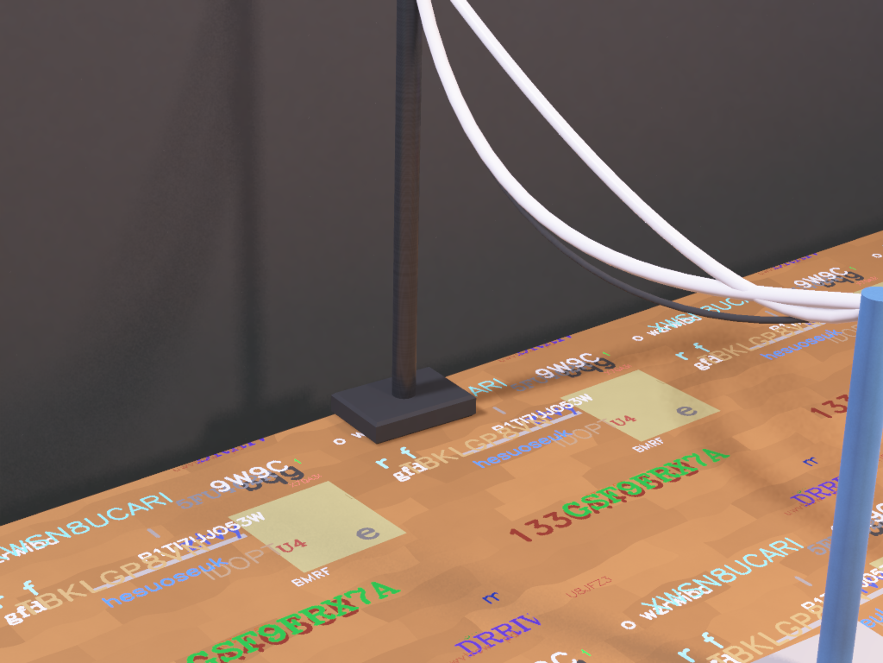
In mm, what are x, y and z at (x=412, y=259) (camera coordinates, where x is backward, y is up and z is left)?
(-1168, 43, 17)

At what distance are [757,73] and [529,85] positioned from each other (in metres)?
0.558

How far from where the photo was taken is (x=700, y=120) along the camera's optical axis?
4.982 feet

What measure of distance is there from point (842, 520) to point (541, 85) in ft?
1.900

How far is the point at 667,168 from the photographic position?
151.3 centimetres

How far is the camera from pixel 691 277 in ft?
3.128

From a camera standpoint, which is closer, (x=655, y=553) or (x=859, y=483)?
(x=859, y=483)

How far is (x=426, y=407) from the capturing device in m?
1.195

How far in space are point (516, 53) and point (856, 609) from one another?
1.899 feet

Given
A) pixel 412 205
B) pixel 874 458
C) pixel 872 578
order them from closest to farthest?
pixel 874 458 → pixel 872 578 → pixel 412 205

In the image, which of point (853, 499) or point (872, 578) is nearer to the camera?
point (853, 499)

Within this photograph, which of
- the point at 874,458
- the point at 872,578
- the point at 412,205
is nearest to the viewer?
the point at 874,458

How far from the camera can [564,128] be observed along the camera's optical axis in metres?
1.011

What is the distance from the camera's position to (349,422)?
1201 mm

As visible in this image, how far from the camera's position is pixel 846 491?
34.88 inches

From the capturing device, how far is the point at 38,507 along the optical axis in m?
1.239

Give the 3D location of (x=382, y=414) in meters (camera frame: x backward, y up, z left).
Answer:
(-1.186, -0.051, 0.036)

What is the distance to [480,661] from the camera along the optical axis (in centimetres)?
97.4

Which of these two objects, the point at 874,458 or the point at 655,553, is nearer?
the point at 874,458

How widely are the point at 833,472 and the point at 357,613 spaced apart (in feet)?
1.057

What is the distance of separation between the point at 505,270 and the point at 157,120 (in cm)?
33.8

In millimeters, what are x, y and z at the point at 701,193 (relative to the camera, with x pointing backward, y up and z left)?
(-1549, 109, -207)

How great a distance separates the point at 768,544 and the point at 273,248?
0.398 m
